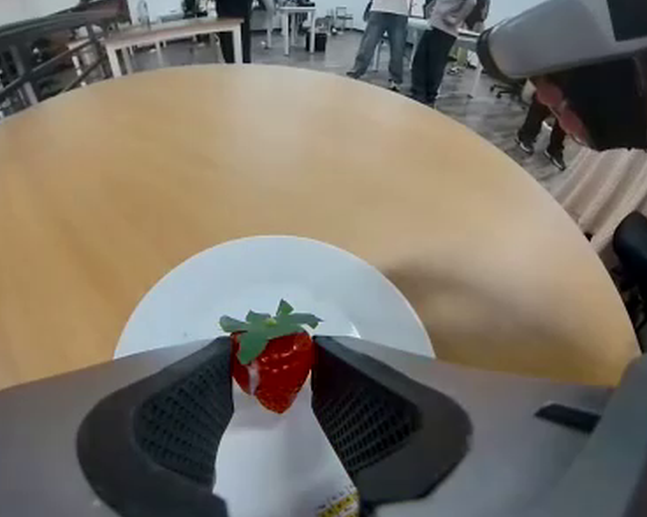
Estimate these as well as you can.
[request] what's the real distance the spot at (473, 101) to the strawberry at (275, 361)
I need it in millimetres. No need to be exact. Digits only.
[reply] 3732
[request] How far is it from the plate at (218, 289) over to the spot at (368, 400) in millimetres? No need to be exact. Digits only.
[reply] 103
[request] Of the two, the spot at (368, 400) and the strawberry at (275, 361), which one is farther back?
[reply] strawberry at (275, 361)
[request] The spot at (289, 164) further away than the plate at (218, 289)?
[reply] yes
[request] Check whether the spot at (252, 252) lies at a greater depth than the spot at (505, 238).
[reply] no
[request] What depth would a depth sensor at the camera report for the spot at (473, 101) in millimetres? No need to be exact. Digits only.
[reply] 2731
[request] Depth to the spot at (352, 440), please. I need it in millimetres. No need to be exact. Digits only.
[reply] 83
